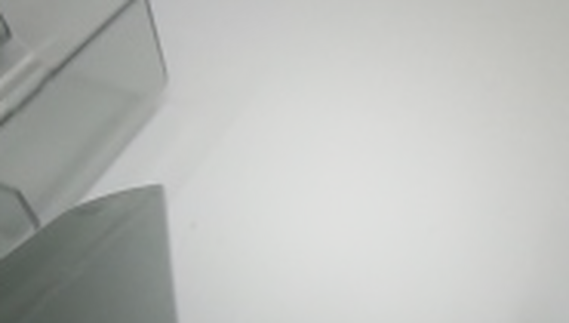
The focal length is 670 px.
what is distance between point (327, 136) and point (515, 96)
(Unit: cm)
6.7

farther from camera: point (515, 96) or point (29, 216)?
point (515, 96)

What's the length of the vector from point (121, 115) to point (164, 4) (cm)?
7.4

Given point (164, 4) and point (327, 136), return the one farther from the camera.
point (164, 4)

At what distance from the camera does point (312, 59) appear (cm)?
24.0

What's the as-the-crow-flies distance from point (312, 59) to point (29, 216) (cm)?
10.5

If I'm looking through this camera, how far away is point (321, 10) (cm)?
25.8

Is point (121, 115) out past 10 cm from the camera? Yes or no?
Yes.

